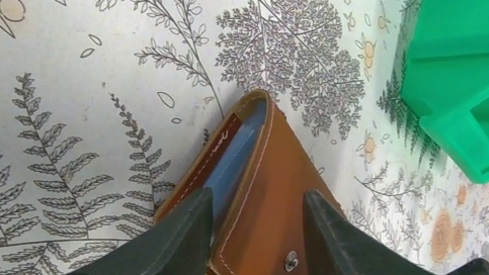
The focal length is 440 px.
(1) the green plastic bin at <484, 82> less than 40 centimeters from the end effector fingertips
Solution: Yes
